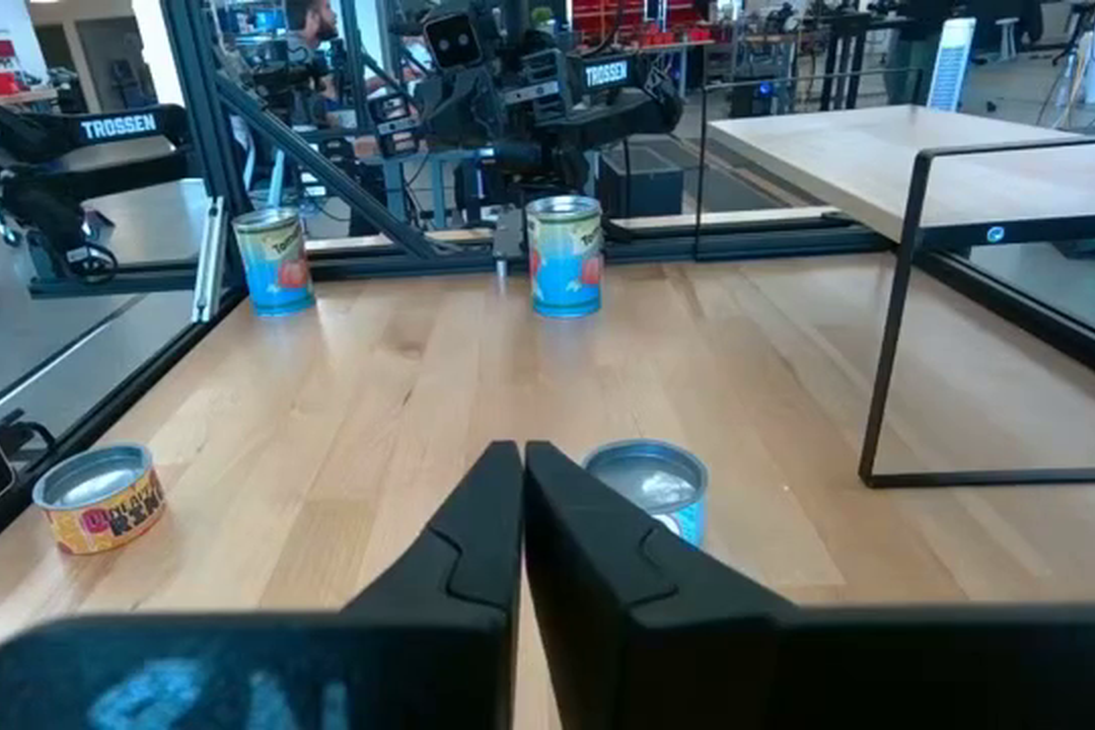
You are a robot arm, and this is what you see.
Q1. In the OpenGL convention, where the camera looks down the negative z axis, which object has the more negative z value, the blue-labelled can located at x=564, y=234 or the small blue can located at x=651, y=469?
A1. the blue-labelled can

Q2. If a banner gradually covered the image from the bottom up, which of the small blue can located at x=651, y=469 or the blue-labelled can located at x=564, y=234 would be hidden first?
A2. the small blue can

